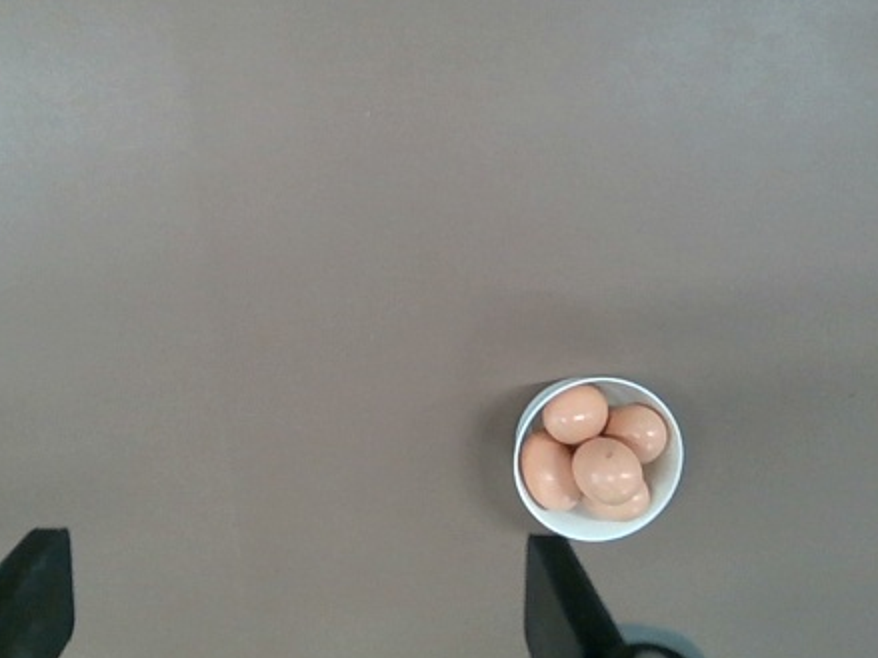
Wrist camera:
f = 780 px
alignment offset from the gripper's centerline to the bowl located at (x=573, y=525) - 0.166 m to the right and 0.162 m down
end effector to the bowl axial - 0.359 m
